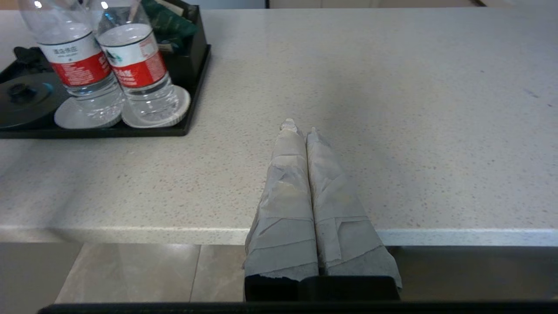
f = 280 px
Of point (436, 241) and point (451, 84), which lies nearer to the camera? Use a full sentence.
For point (436, 241) versus point (451, 84), closer to the camera is point (436, 241).

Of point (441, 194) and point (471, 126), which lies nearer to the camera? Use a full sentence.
For point (441, 194) versus point (471, 126), closer to the camera is point (441, 194).

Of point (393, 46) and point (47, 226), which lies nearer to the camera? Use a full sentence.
For point (393, 46) versus point (47, 226), closer to the camera is point (47, 226).

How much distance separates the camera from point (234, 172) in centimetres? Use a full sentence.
From where the picture was taken, point (234, 172) is about 31.7 cm away.

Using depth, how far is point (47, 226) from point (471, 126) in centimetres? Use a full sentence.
In the real scene, point (47, 226) and point (471, 126) are separated by 50.7 cm, point to point.

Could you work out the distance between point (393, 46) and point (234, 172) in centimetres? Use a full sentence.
The 3D distance between point (393, 46) and point (234, 172) comes to 39.1 cm.

